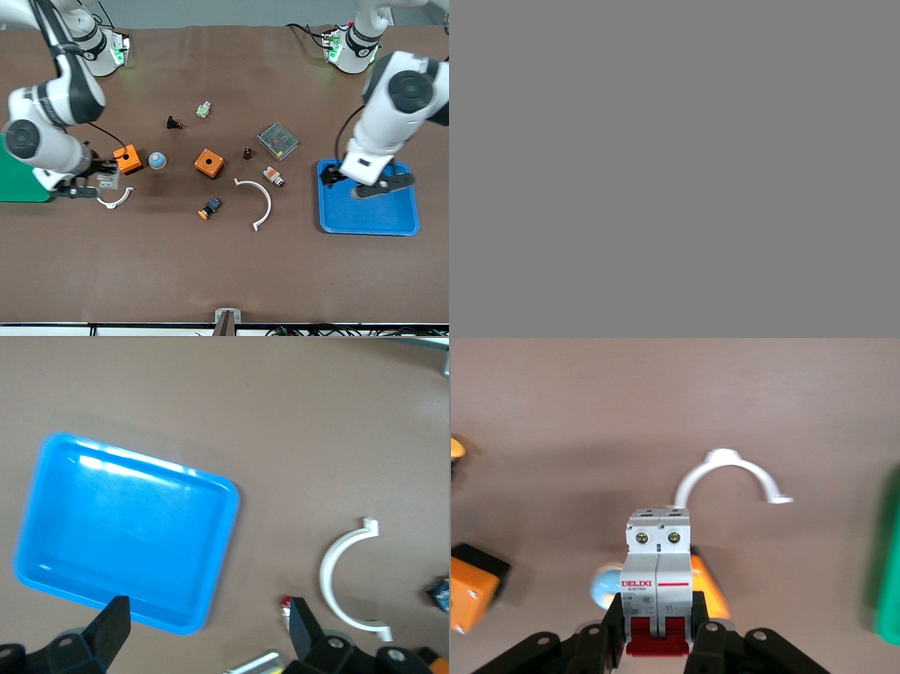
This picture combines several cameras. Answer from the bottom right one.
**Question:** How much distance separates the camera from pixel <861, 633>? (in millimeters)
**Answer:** 408 millimeters

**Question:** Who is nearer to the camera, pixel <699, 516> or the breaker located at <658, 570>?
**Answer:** The breaker located at <658, 570>

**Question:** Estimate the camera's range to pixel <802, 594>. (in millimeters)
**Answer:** 390 millimeters

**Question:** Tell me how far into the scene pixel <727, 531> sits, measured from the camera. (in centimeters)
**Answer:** 36.3 centimeters

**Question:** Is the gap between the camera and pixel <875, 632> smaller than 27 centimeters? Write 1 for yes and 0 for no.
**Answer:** 0

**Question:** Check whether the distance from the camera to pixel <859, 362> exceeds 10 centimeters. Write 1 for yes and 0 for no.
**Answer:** 1

